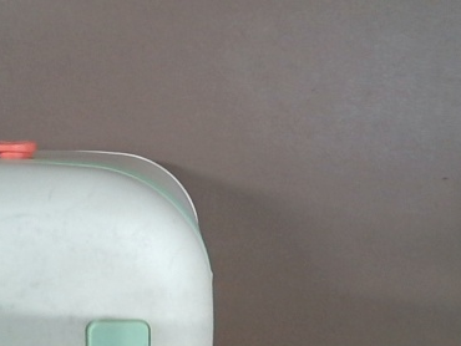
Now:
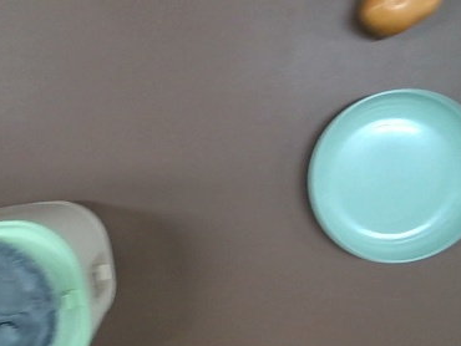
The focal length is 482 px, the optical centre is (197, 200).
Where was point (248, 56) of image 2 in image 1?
out of view
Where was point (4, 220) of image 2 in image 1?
[78, 161]
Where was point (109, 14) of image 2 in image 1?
out of view
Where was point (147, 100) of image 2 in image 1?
[295, 12]
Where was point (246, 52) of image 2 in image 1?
out of view
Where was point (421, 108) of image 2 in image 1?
out of view
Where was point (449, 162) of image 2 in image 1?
out of view
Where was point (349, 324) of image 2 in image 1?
out of view
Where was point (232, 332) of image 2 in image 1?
out of view
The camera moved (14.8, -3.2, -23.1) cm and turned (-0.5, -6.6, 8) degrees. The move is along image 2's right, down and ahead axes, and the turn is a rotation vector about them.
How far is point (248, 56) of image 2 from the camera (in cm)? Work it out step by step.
In image 1: out of view, so can't triangulate
Depth ≈ 54.7 cm
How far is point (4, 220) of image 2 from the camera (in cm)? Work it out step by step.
In image 1: (78, 161)
Lens distortion: small
Without the rotation = (78, 161) rotated by (0.5, 6.6, -8) degrees = (131, 170)
Shift in x = 131 - 4 = 127 px
Pixels from centre = 131 - 197 = -66 px
Depth = (focal length × move right - pixels from centre × move ahead) / shift = (482 × 14.8 - (-66) × (-23.1)) / 127 = (7133.6 - 1524.6) / 127 = 5609 / 127 = 44.2 cm
